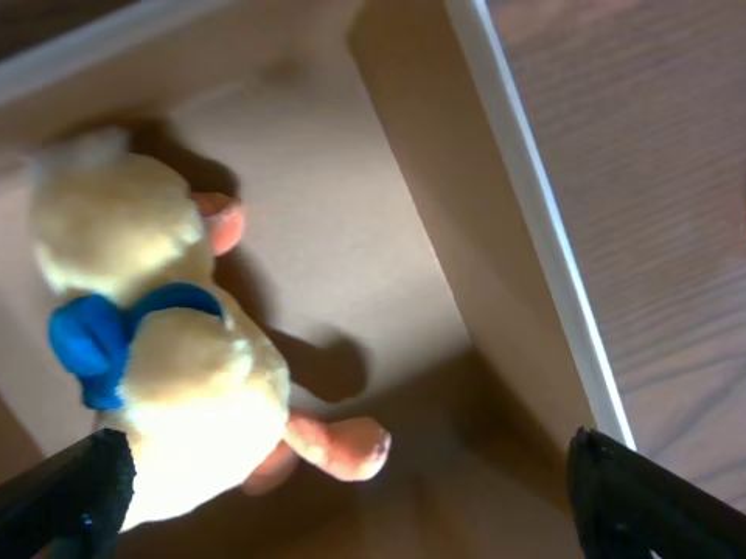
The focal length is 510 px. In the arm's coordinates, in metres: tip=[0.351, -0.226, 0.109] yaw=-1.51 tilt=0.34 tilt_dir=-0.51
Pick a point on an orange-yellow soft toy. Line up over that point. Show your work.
Orange-yellow soft toy: pixel (176, 364)
Going straight down, the gripper lands at: (289, 316)
Offset right in the picture ~ -0.034 m
Offset up in the picture ~ 0.009 m (as if seen from straight overhead; perspective puts the point's pixel below the landing spot)
Picture right, in the arm's axes = (cos(yaw), sin(yaw)) = (cos(-1.51), sin(-1.51)) = (0.061, -0.998)
Picture up, in the arm's axes = (-sin(yaw), cos(yaw)) = (0.998, 0.061)
Move = offset right * picture right + offset up * picture up = -0.034 * (0.061, -0.998) + 0.009 * (0.998, 0.061) = (0.007, 0.034) m
Target = tip + move = (0.351, -0.226) + (0.007, 0.034) = (0.358, -0.192) m
Distance to move = sqrt(0.007**2 + 0.034**2) = 0.035 m
Already lined up (within 0.02 m)? 0.035 >= 0.02, so no
